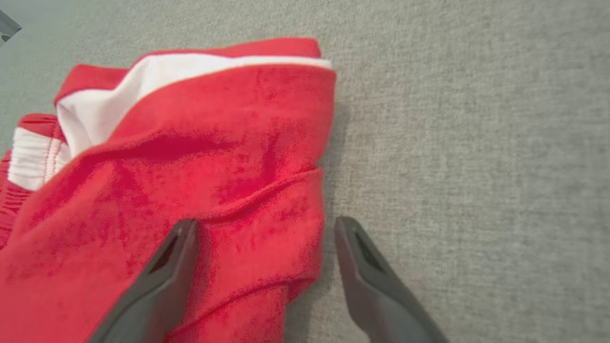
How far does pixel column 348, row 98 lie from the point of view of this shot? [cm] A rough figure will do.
Maybe 14 centimetres.
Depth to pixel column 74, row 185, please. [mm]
Looks like 99 millimetres.
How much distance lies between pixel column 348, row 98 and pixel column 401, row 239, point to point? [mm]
Looks like 60 millimetres.
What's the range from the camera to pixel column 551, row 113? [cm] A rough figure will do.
Estimated at 11 centimetres.
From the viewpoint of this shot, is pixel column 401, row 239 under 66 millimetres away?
no
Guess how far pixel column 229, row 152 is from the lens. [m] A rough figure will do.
It's about 0.10 metres away.
